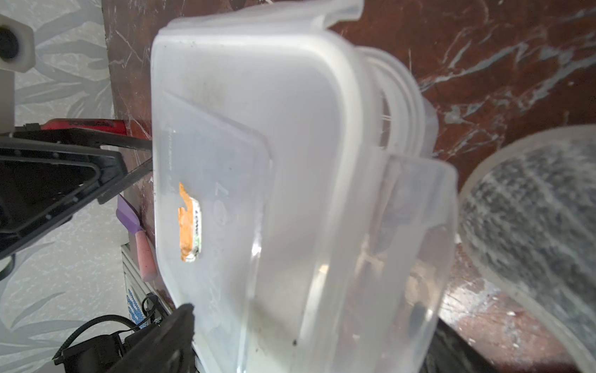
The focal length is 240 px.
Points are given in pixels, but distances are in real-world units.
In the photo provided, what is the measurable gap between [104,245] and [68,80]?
1.238 feet

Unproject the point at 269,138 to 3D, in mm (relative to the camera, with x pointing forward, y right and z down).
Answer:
(79, -9, -15)

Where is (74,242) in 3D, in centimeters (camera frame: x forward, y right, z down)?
(59.0, -54.6, 12.6)

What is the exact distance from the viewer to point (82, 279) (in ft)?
2.02

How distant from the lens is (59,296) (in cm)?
59.0

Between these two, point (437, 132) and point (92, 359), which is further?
point (92, 359)

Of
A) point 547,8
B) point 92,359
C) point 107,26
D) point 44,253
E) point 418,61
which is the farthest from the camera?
point 44,253

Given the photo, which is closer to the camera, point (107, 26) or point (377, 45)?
point (377, 45)

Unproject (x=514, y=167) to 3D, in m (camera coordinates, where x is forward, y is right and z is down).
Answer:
(0.096, 0.088, -0.007)

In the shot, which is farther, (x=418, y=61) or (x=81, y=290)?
(x=81, y=290)

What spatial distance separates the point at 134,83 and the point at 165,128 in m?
0.35

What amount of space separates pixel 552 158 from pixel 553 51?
0.04m

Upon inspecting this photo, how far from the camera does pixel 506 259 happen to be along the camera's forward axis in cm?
10.4

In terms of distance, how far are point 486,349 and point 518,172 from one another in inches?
3.58

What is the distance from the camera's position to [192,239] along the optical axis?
15.3 centimetres

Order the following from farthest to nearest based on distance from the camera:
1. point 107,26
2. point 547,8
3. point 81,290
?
point 81,290, point 107,26, point 547,8

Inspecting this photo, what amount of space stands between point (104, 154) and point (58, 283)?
672mm

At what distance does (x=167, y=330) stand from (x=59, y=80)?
68.8cm

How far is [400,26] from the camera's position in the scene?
12.8 cm

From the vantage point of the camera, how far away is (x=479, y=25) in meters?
0.11

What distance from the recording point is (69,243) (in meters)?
0.58

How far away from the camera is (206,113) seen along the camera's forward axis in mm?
110

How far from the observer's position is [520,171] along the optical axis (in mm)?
94
